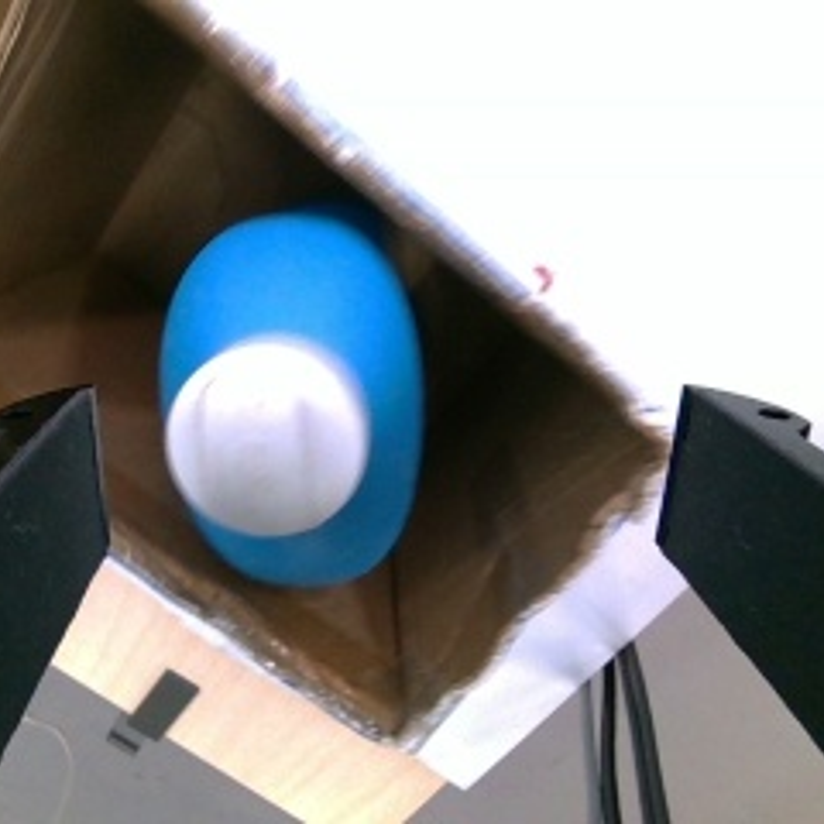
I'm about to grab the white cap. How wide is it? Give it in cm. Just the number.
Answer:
3.2
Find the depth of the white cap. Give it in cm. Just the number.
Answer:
11.7
